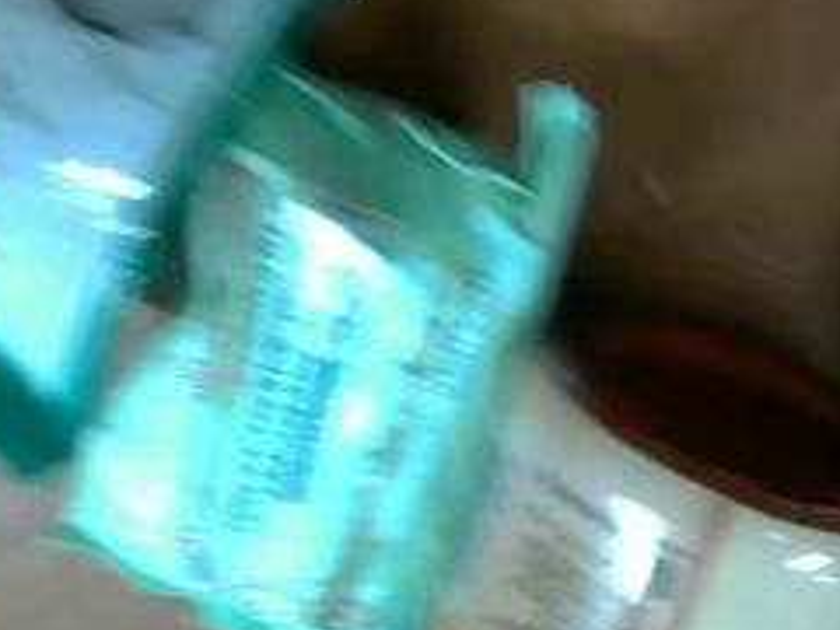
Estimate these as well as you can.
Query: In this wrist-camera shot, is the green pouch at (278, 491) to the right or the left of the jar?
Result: left
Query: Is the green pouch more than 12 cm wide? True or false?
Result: false
